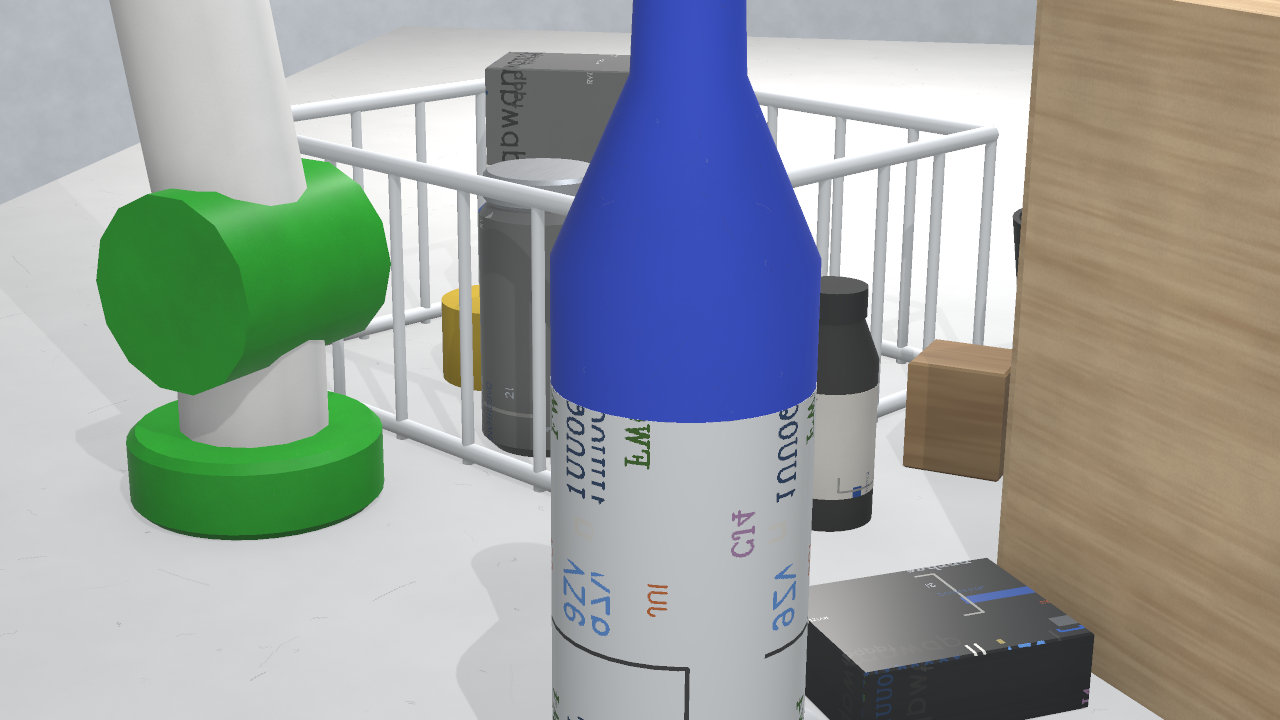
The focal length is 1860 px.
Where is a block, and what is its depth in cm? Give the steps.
Location: (958, 410)
Edge pixels: (951, 474), (961, 343)
Span in pixels = √((961 - 951)² + (474 - 343)²) = 131 px
Physical span ≈ 6.3 cm
Depth = focal length × physical span / span in pixels = 1860 × 6.3 / 131 = 89.5 cm
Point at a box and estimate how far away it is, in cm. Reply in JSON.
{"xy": [943, 647], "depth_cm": 63.9}
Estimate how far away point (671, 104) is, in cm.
49.0
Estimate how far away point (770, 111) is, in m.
1.074
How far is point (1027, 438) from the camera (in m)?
0.705
